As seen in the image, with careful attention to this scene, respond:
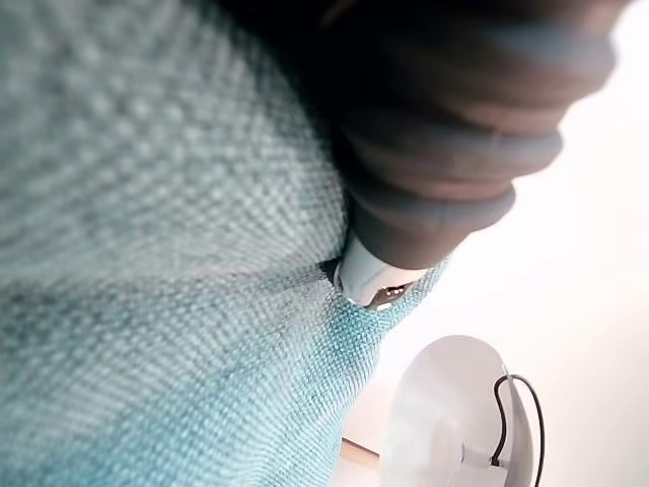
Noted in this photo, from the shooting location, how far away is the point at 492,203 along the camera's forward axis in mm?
73

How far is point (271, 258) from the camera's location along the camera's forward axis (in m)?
0.081

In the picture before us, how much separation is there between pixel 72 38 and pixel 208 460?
0.103 meters

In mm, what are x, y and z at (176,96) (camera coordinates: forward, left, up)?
(52, 26, 26)

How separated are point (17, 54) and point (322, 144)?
0.166ft

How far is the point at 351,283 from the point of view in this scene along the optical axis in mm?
91

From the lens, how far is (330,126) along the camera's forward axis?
71 mm

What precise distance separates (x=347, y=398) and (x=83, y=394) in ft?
0.317

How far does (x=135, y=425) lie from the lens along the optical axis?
0.076 m

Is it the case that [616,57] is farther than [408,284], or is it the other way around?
[408,284]

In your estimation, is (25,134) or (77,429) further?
(77,429)

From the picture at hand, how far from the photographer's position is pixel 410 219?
0.072 m

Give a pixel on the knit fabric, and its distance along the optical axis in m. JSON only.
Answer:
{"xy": [152, 254], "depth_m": 0.065}

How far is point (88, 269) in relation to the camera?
62 mm

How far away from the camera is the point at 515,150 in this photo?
0.202ft

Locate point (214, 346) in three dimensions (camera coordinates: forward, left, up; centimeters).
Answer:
(8.6, 3.3, -2.6)
